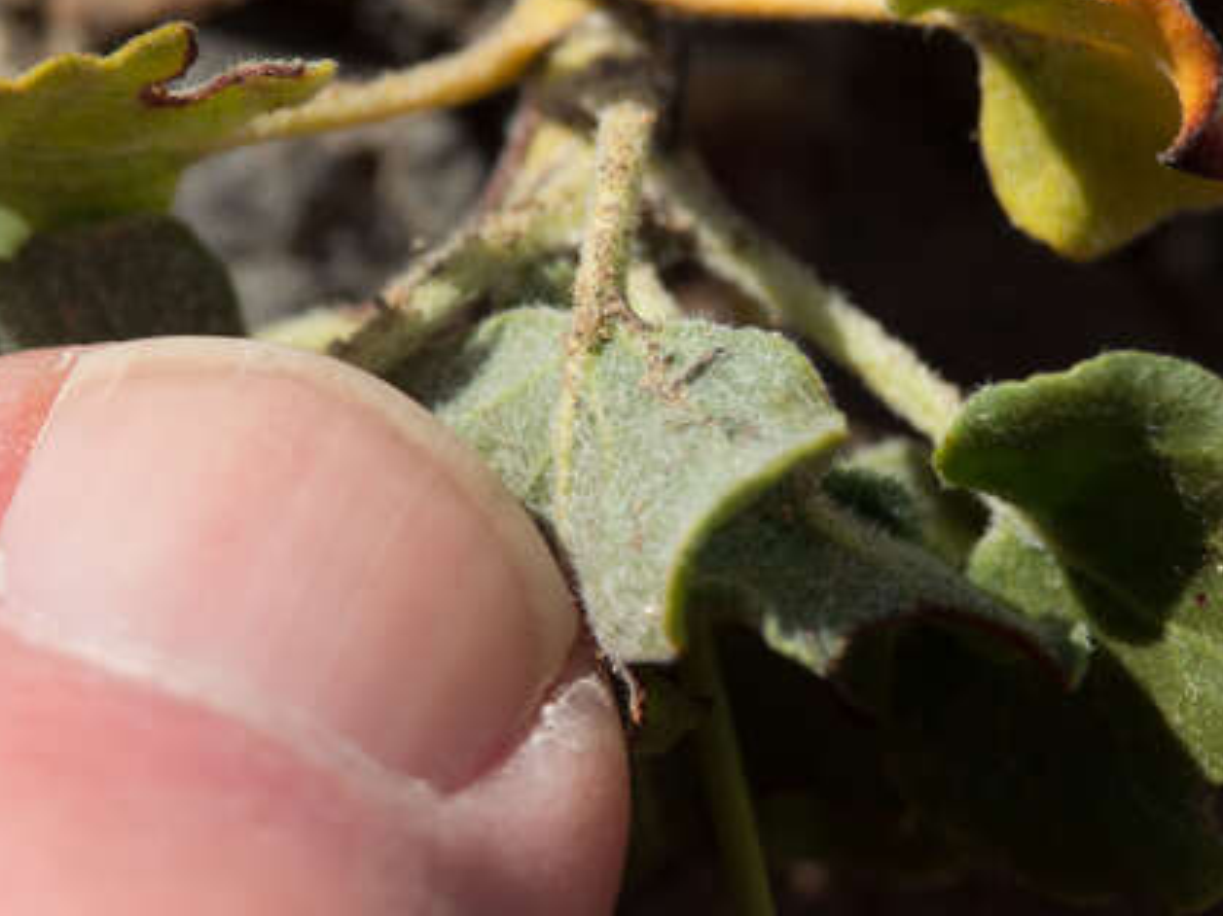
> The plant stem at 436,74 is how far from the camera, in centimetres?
~7.9 cm
